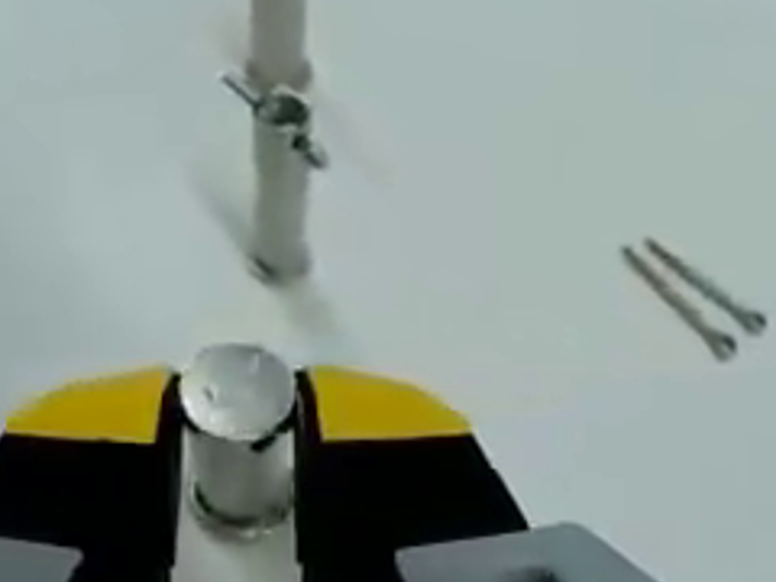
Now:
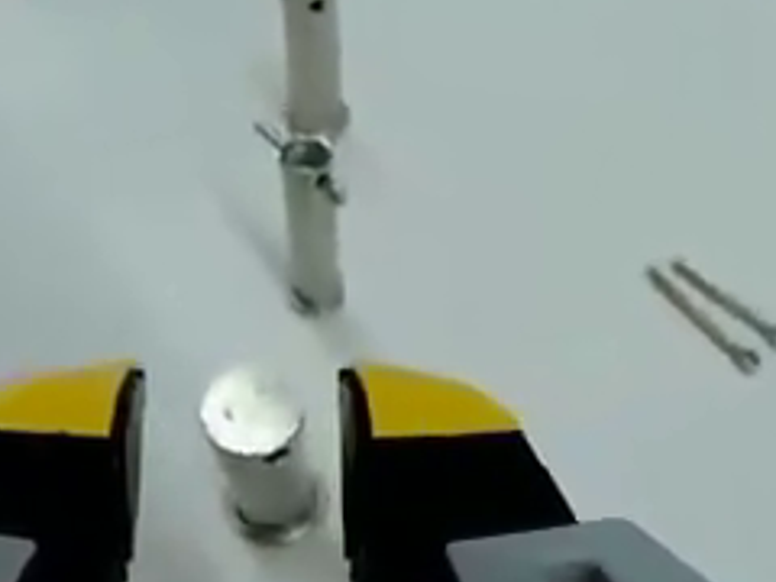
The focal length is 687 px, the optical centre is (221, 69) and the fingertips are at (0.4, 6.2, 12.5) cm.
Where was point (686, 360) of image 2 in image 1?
[662, 343]
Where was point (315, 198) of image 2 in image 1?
[288, 160]
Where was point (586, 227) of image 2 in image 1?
[559, 203]
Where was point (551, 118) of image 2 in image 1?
[521, 88]
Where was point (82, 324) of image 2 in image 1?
[27, 284]
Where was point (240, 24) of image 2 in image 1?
out of view
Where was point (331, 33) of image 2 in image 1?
out of view
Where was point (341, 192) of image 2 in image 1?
[319, 154]
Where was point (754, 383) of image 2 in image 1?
[730, 369]
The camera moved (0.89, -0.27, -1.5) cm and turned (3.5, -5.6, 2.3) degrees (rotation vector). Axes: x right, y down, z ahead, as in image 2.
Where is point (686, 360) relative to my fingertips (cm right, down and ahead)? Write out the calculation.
Match in image 1: (662, 343)
Lens distortion: too large to triangulate
Estimated depth ~ 15.7 cm
Right of the camera ~ 13.9 cm
Down from the camera ~ 8.7 cm
From the fingertips = (right, down, depth) - fingertips = (13.9, 8.7, 15.7) - (0.4, 6.2, 12.5) = (13.5, 2.5, 3.2) cm
Is that point where the fingertips would close? no
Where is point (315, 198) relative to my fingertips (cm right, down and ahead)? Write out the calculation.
Match in image 1: (288, 160)
Lens distortion: small
Corrected for the turn = (288, 160) rotated by (-3.5, 5.6, -2.3) degrees = (362, 201)
Disparity in x = 362 - 315 = 47 px
Pixels from centre = 362 - 221 = 141 px
Depth = (focal length * move right - pixels from centre * move ahead) / disparity = (687 * 0.89 - 141 * (-1.5)) / 47 = (611.43 - (-211.5)) / 47 = 822.93 / 47 = 17.5 cm
Right of the camera = (x - centre x) * depth / focal length = (315 - 221) * 17.5 / 687 = 2.4 cm
Down from the camera = (y - centre y) * depth / focal length = (198 - 69) * 17.5 / 687 = 3.3 cm
From the fingertips = (right, down, depth) - fingertips = (2.4, 3.3, 17.5) - (0.4, 6.2, 12.5) = (2.0, -2.9, 5.0) cm
Is that point where the fingertips would close? no
